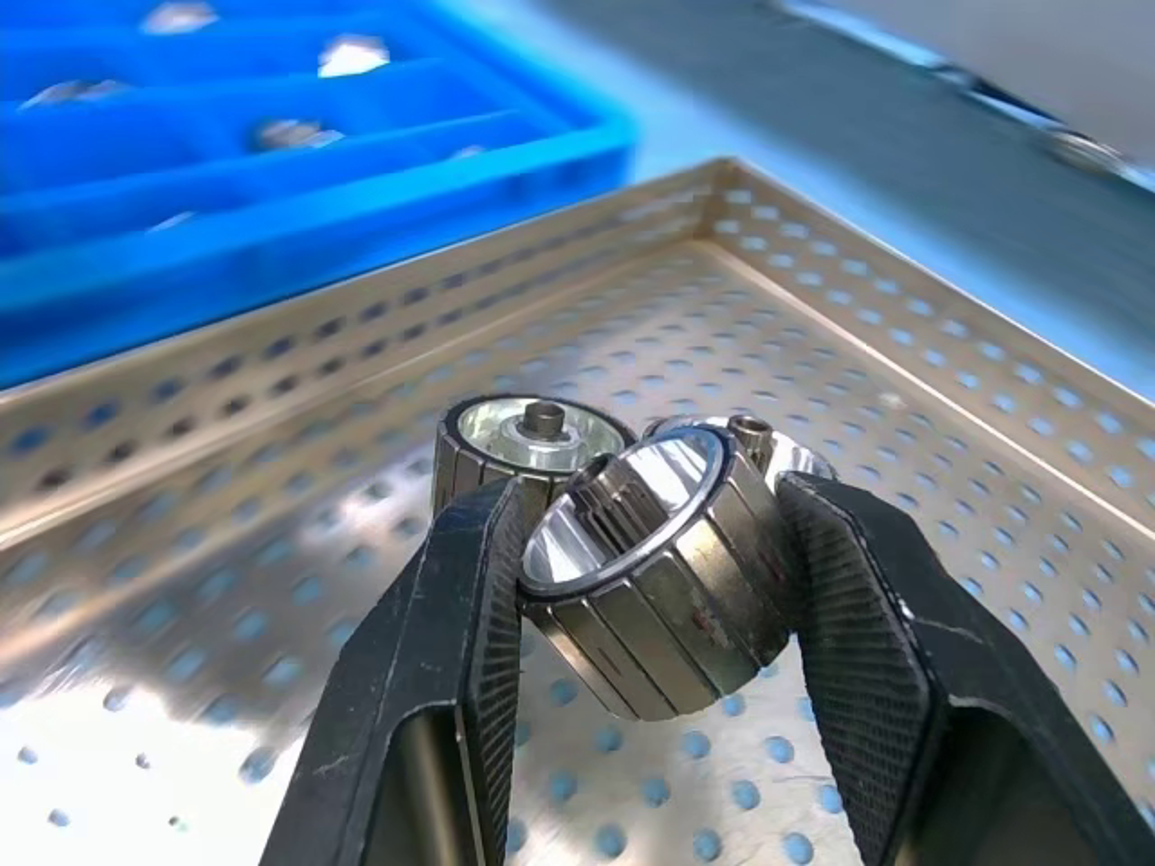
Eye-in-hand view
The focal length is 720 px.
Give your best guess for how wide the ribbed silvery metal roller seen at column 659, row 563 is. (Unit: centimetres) 3.3cm.
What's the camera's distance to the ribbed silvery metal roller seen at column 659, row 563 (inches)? 3.1in.
